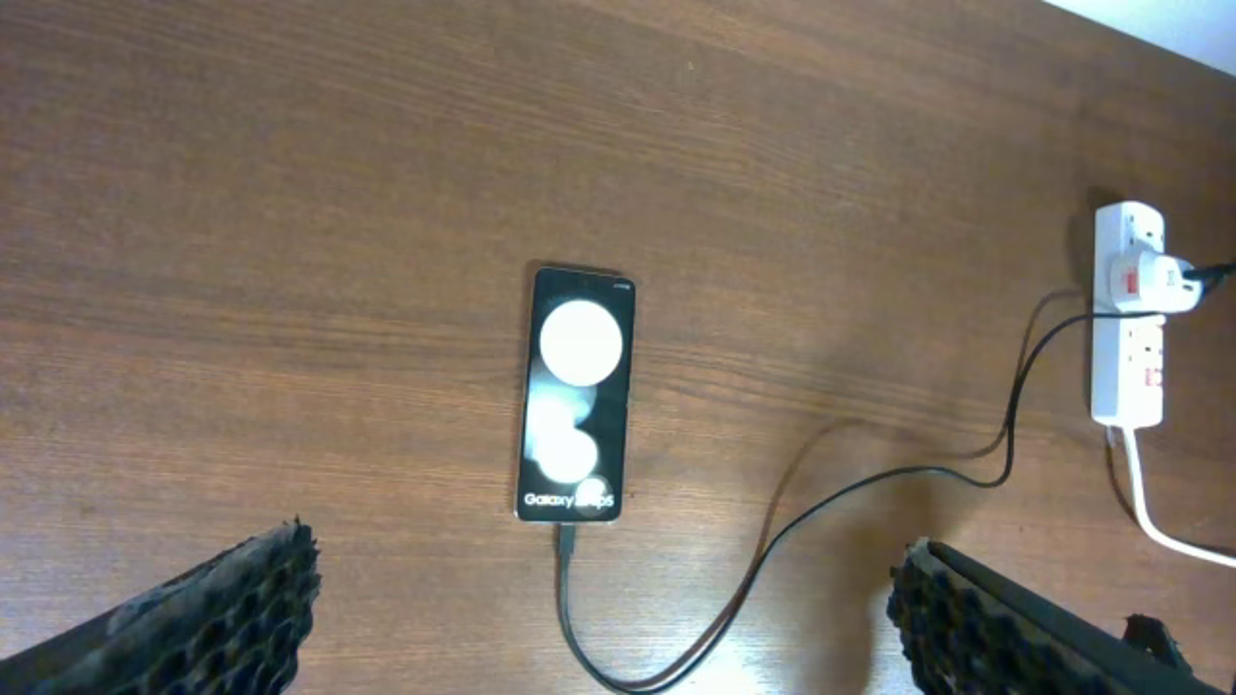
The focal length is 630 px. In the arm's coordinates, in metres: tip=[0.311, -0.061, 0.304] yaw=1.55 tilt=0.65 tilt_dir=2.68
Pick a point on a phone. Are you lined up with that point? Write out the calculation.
Phone: pixel (582, 329)
Going straight down, the gripper lands at: (459, 457)
Gap right in the image ≈ 0.075 m
Gap up in the image ≈ 0.085 m
Image right, in the arm's axes = (cos(yaw), sin(yaw)) = (cos(1.55), sin(1.55)) = (0.021, 1.000)
Image up, in the arm's axes = (-sin(yaw), cos(yaw)) = (-1.000, 0.021)
Move = gap right × image right + gap up × image up = 0.075 × (0.021, 1.000) + 0.085 × (-1.000, 0.021) = (-0.083, 0.077) m
New position = tip + move = (0.311, -0.061) + (-0.083, 0.077) = (0.228, 0.016) m
Distance to move = √((-0.083)² + 0.077²) = 0.113 m
Lined up (within 0.02 m)? 0.113 ≥ 0.02, so no
